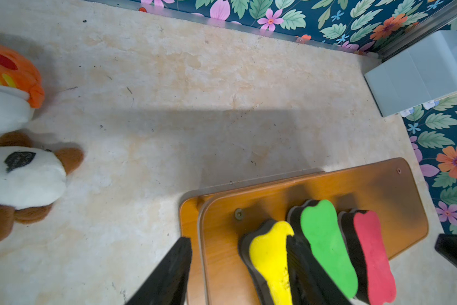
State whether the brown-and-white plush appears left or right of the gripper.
Left
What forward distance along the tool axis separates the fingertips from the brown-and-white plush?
3.4 inches
